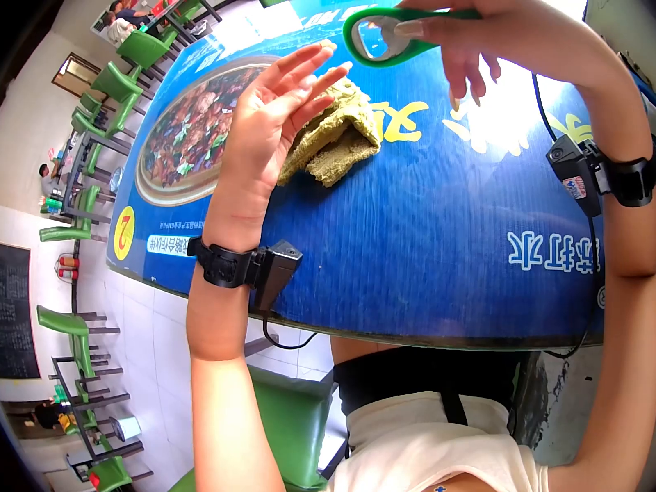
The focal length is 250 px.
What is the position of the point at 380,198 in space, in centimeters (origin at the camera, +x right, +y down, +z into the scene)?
(5.5, -5.0, 26.0)

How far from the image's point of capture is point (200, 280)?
0.740 ft

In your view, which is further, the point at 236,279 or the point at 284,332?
the point at 284,332

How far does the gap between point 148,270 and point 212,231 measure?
29.9 cm

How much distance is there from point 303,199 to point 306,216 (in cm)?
2.1

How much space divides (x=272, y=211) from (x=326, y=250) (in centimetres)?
8.1

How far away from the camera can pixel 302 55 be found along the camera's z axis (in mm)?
167

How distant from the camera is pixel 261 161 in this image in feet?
0.603

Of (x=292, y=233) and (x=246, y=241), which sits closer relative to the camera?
(x=246, y=241)

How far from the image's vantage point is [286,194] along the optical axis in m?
0.290

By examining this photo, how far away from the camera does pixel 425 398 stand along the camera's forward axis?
33.0 cm

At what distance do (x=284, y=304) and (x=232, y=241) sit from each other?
0.104 meters

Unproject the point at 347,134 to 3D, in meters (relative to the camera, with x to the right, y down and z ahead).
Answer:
(0.020, -0.123, 0.258)

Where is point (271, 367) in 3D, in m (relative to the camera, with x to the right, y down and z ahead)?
(-0.298, 0.614, 1.163)

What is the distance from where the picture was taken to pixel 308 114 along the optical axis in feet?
0.659

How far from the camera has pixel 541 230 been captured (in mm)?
199

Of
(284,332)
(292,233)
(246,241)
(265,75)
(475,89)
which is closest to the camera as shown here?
(475,89)

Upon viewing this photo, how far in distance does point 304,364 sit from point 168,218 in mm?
925

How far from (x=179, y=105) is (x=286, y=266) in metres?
0.485

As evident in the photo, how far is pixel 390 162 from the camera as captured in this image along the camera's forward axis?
0.263 meters

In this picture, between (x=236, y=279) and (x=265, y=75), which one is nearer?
(x=265, y=75)

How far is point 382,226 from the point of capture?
0.835 ft

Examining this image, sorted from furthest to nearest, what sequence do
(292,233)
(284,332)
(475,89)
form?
(284,332) → (292,233) → (475,89)
